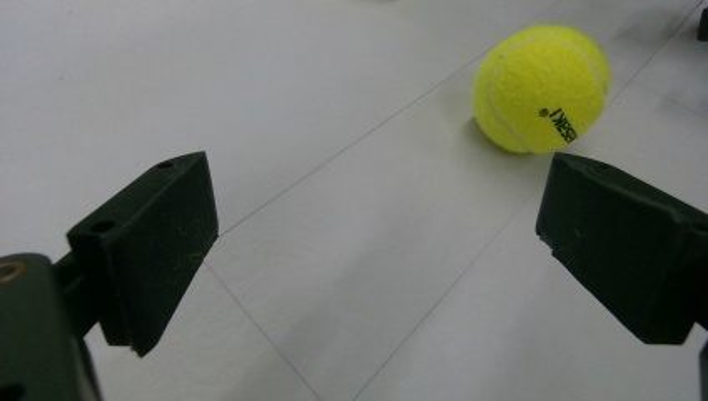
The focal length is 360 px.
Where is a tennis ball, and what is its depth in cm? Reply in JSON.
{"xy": [541, 81], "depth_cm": 17.0}
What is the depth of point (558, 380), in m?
0.14
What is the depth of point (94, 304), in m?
0.06
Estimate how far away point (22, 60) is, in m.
0.23
